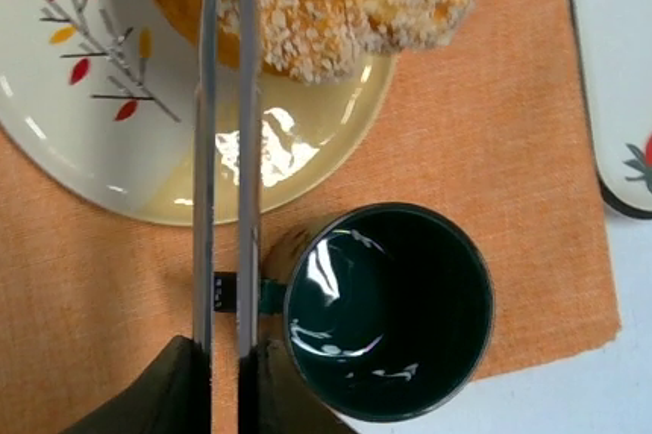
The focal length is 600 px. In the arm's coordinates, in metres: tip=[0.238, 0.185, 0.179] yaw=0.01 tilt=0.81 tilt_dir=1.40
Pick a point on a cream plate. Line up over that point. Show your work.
Cream plate: at (81, 67)
Where the gripper would land: (182, 289)
Gap right in the image ≈ -0.048 m
Gap up in the image ≈ 0.106 m
Image right, in the arm's axes = (cos(yaw), sin(yaw)) = (cos(0.01), sin(0.01)) = (1.000, 0.010)
Image up, in the arm's axes = (-sin(yaw), cos(yaw)) = (-0.010, 1.000)
Move = gap right × image right + gap up × image up = -0.048 × (1.000, 0.010) + 0.106 × (-0.010, 1.000) = (-0.049, 0.106) m
New position = tip + move = (0.238, 0.185) + (-0.049, 0.106) = (0.189, 0.291) m
Length of the move = √((-0.049)² + 0.106²) = 0.117 m
Lined up to begin with (within 0.02 m)? 0.117 ≥ 0.02, so no
